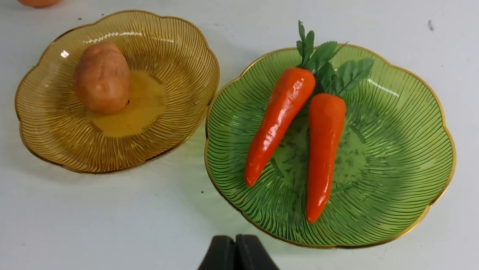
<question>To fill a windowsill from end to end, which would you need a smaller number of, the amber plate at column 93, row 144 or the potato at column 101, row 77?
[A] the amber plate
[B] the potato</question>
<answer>A</answer>
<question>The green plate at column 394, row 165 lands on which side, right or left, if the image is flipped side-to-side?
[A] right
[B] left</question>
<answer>B</answer>
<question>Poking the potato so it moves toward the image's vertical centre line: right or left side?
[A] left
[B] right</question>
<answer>A</answer>
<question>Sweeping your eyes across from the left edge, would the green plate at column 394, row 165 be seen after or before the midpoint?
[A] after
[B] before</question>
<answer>A</answer>
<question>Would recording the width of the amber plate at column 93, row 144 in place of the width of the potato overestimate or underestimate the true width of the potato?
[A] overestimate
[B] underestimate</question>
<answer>A</answer>
